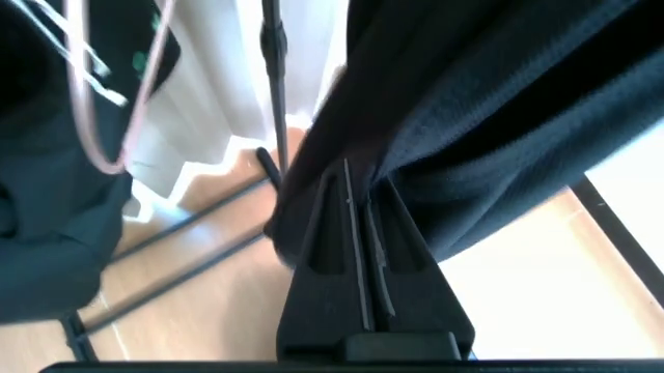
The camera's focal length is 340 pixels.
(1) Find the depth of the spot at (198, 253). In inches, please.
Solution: 42.4
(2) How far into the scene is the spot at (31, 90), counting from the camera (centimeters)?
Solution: 27.8
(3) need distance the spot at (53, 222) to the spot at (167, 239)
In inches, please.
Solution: 31.3
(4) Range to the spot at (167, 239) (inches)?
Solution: 42.5
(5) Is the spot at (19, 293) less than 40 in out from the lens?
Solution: yes
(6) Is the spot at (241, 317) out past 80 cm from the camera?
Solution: yes
